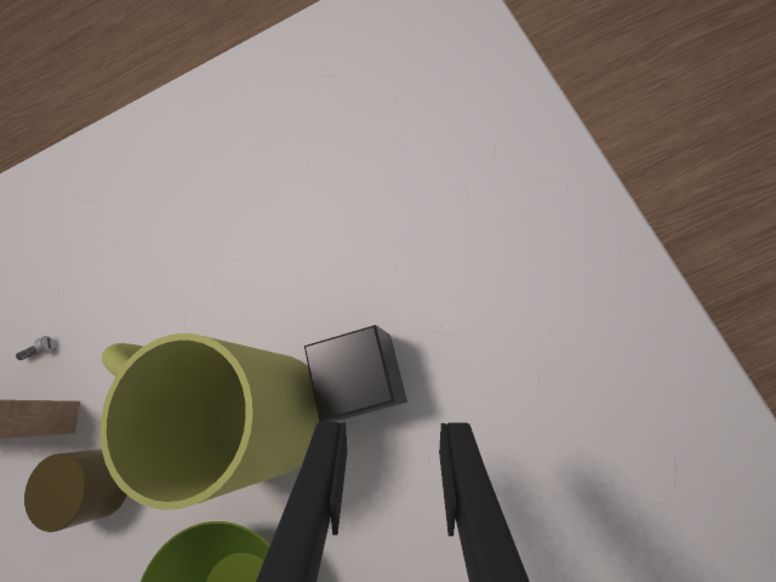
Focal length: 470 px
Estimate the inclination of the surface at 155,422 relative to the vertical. 0 degrees
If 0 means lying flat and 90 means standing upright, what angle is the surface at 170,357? 90 degrees
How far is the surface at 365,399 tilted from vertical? 89 degrees
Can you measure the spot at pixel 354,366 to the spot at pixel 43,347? 9.0 inches
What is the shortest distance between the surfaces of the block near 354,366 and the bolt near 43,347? 7.7 inches
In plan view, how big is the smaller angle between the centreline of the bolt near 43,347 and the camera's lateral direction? 21 degrees
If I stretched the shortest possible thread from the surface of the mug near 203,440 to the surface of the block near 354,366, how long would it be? 0.3 inches
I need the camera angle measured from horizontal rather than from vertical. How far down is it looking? 72 degrees
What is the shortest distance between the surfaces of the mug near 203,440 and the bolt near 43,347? 4.1 inches
